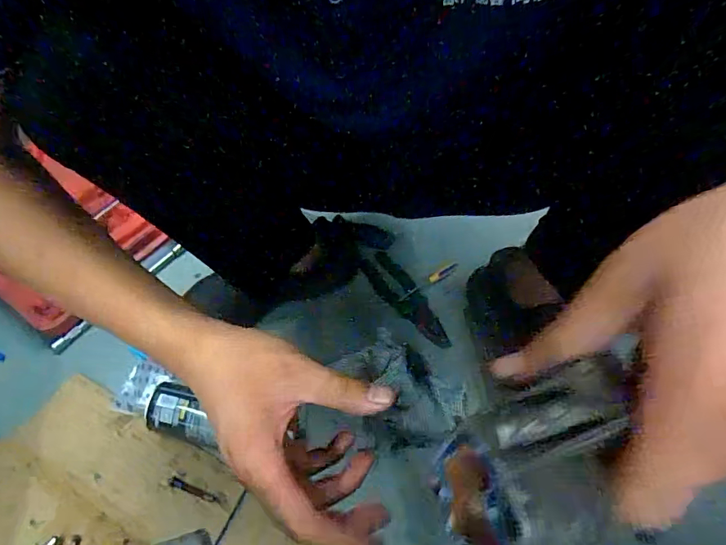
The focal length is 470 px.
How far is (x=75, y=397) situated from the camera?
62.5cm

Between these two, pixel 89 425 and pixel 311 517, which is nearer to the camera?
pixel 311 517

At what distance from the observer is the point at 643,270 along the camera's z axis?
0.637 ft

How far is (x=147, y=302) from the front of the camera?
0.980ft

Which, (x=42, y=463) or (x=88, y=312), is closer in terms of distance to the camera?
(x=88, y=312)

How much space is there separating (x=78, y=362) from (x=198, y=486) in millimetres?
295

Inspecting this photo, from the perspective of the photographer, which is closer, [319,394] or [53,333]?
[319,394]

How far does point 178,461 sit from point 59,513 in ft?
0.496

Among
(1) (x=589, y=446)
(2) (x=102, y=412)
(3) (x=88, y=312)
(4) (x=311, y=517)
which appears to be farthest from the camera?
(2) (x=102, y=412)

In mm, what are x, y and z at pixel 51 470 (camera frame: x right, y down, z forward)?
(-401, 254, 571)

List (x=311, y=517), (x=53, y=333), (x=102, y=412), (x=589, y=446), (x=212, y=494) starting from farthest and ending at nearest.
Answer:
(x=53, y=333)
(x=102, y=412)
(x=212, y=494)
(x=311, y=517)
(x=589, y=446)

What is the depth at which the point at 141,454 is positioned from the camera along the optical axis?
0.582m

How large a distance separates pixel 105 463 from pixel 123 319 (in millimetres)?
384

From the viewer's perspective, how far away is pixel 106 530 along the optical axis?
531mm

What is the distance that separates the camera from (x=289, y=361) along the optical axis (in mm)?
289

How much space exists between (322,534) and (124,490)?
418 mm

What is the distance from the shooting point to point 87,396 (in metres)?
0.624

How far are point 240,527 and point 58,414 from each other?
306 millimetres

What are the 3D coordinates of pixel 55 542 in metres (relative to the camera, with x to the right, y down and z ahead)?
(-0.358, 0.314, 0.517)

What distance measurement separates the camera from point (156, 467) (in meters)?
0.569

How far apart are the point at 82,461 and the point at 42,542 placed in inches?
3.65

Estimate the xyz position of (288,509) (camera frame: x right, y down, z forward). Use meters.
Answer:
(-0.043, 0.132, 0.260)

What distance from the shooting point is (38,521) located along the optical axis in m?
0.532
